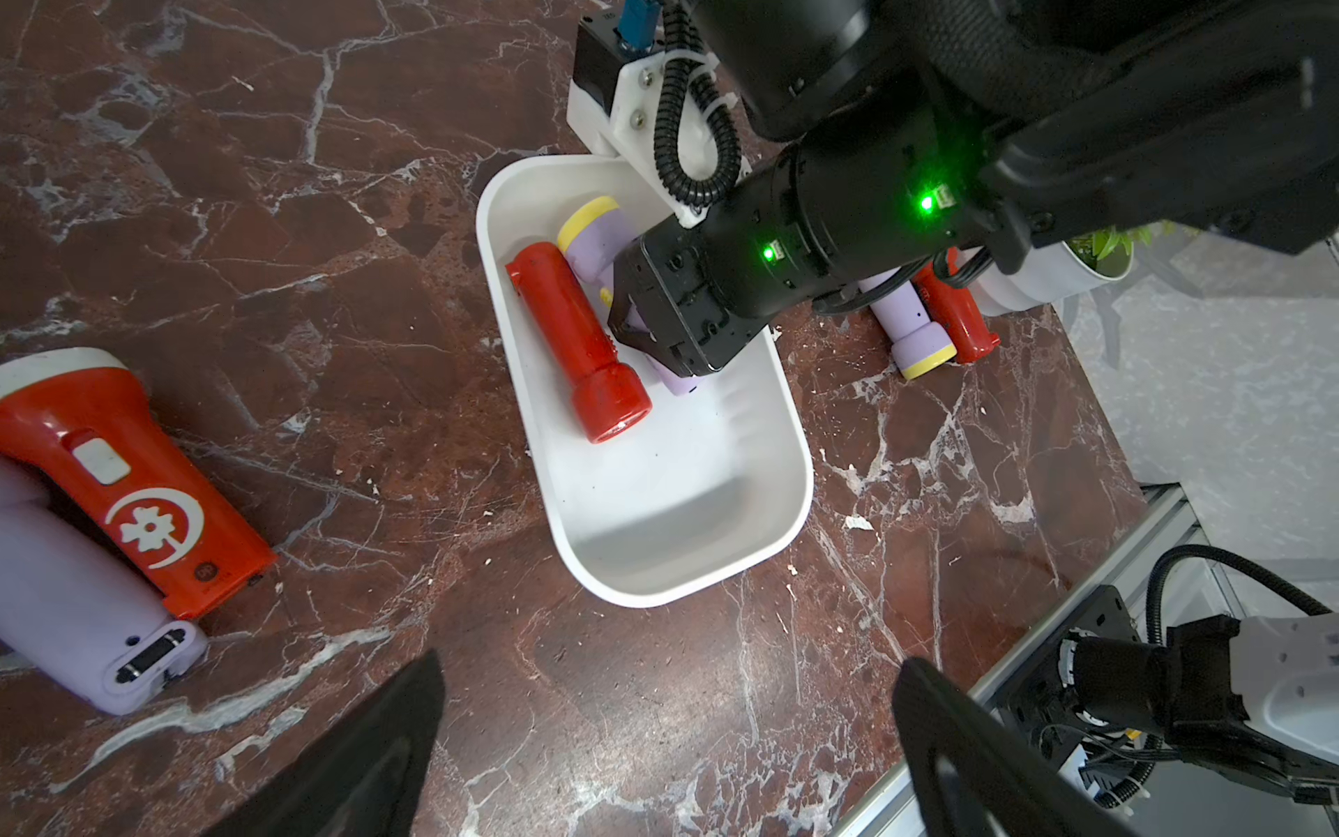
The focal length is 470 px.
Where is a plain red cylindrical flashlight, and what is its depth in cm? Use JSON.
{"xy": [580, 341], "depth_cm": 28.4}
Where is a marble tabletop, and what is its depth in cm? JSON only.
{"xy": [290, 254], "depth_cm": 27.2}
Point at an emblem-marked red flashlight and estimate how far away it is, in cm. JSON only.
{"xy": [124, 493], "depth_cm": 19.6}
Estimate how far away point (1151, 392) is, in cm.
56.7
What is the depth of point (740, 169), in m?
0.208
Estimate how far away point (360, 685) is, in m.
0.238
